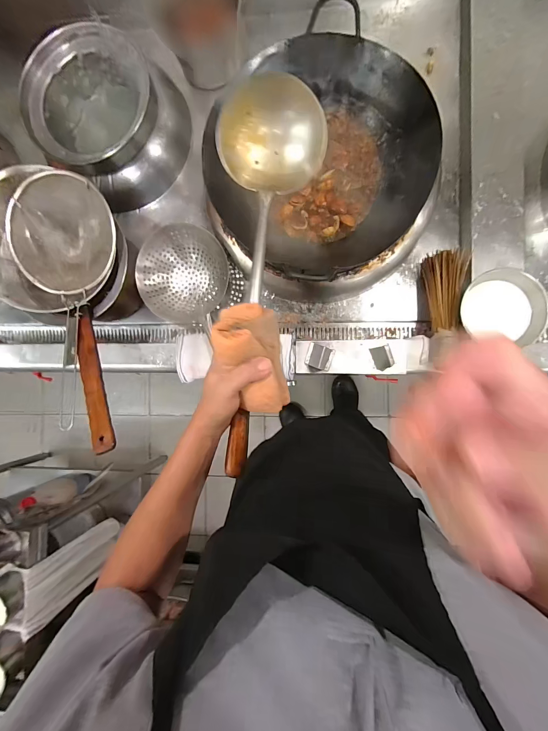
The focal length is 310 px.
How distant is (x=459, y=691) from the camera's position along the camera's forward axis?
173 millimetres

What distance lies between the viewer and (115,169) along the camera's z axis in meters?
0.76

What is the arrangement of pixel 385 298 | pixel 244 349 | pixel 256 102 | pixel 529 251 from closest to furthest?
pixel 244 349
pixel 256 102
pixel 529 251
pixel 385 298

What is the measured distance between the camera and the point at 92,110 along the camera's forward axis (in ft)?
2.30

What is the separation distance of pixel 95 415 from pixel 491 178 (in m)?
0.99

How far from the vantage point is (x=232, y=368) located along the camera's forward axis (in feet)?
1.12

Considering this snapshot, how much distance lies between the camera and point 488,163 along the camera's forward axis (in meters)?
0.70

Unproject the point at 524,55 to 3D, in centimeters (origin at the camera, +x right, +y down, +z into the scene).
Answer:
(56.3, -69.7, 68.6)

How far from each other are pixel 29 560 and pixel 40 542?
4.1 cm

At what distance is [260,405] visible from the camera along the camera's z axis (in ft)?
1.15

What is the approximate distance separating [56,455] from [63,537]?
693 mm

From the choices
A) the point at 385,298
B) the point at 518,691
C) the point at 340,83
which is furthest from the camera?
the point at 385,298

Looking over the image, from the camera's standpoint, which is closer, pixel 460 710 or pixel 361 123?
pixel 460 710

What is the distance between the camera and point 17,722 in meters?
0.20

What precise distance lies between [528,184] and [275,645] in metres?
1.01

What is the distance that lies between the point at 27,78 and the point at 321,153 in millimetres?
760

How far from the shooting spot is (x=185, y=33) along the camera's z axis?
2.298 ft

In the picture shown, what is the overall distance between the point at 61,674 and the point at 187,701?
13.1 centimetres

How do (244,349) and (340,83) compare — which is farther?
(340,83)

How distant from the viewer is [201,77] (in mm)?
762

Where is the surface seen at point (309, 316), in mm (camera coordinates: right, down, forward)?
(93, -126, 792)

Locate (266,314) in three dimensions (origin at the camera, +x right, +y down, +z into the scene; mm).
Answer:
(-8, -58, 348)

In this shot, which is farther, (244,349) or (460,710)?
(244,349)
